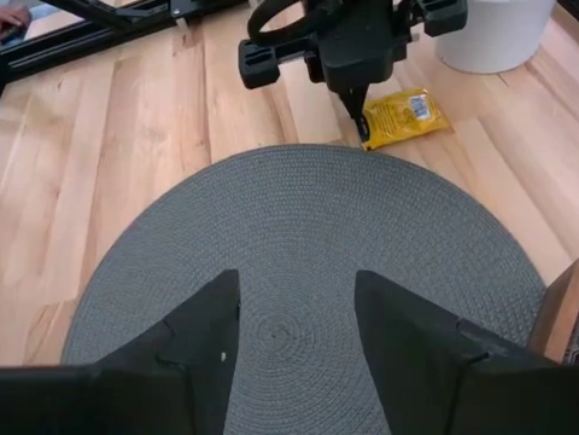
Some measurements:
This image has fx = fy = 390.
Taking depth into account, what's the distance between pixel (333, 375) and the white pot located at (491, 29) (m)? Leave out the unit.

0.32

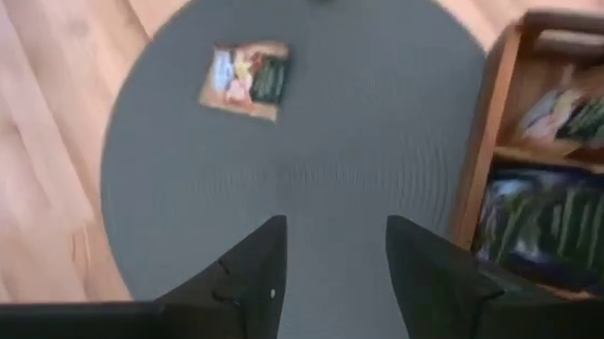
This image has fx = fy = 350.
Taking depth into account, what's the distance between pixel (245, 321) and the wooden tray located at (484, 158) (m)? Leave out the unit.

0.21

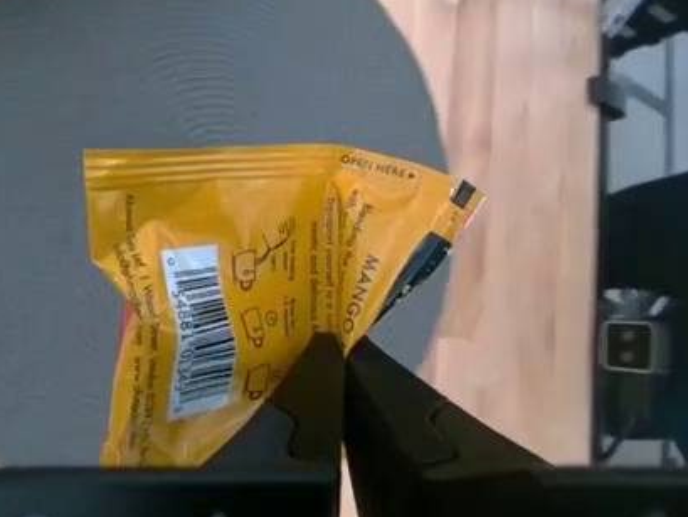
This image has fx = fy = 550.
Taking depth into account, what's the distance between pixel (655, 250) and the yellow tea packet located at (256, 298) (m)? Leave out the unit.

0.57

